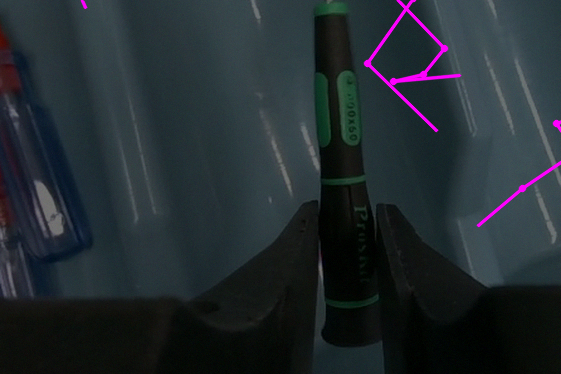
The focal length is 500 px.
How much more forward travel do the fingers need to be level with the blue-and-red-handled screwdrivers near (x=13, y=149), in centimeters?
~3.5 cm
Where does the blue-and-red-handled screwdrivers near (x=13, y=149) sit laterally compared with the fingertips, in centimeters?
12.1 cm to the left
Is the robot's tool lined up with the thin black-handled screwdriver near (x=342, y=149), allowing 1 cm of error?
No
